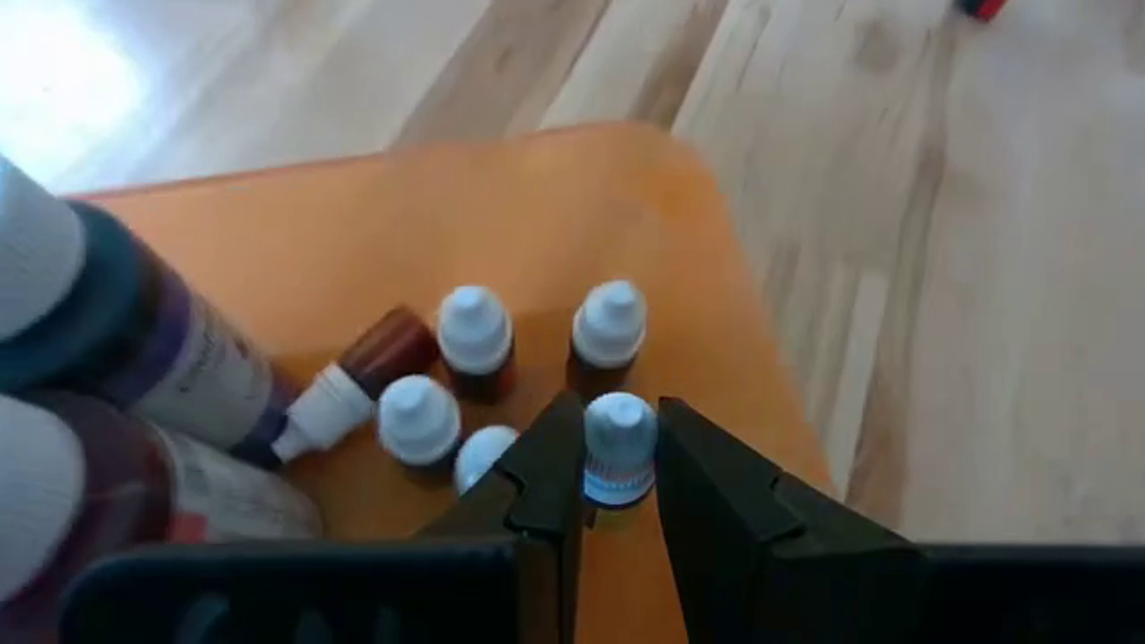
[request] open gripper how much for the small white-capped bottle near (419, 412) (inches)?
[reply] 0.7 in
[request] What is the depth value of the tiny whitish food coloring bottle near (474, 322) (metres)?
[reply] 0.126 m
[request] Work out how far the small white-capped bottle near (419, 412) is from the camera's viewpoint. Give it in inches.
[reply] 4.5 in
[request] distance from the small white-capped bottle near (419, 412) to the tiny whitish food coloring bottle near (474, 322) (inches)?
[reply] 0.9 in
